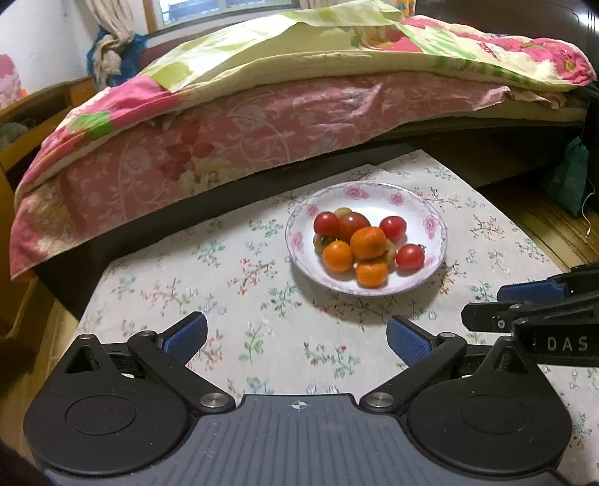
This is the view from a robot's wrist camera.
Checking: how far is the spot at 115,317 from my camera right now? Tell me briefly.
The spot at 115,317 is at a depth of 28.7cm.
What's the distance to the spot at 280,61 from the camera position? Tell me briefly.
The spot at 280,61 appears at a camera distance of 31.2cm.
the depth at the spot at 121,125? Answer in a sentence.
Seen from the camera, the spot at 121,125 lies at a depth of 27.6cm.
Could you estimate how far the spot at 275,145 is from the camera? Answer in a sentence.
From where the picture was taken, the spot at 275,145 is about 36.0cm away.
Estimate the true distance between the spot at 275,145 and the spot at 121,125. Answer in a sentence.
The estimated distance from the spot at 121,125 to the spot at 275,145 is 21.1cm.
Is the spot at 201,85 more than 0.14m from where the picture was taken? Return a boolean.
True
